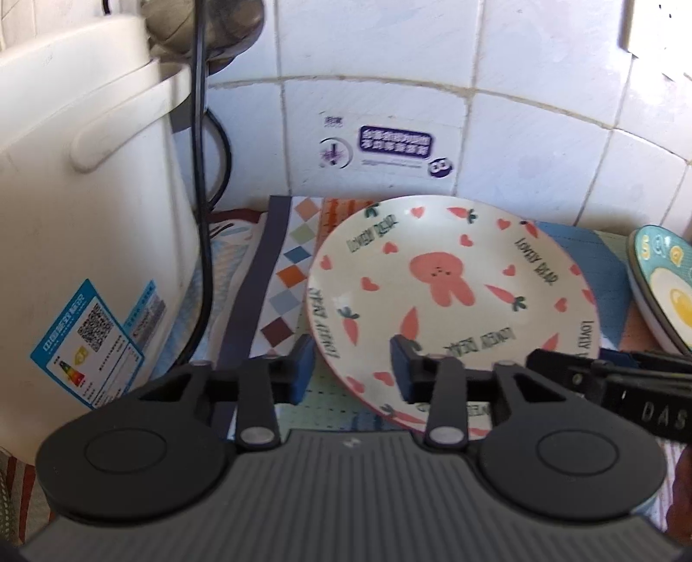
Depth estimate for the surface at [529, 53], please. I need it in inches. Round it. Around 7 in.
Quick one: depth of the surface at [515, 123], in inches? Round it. Close to 9 in.
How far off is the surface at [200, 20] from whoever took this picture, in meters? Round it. Approximately 0.10 m.
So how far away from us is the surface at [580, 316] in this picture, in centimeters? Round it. 18 cm from the camera.
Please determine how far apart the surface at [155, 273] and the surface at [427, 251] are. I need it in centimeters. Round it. About 20 cm, straight-line.
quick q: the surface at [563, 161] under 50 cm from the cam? Yes.
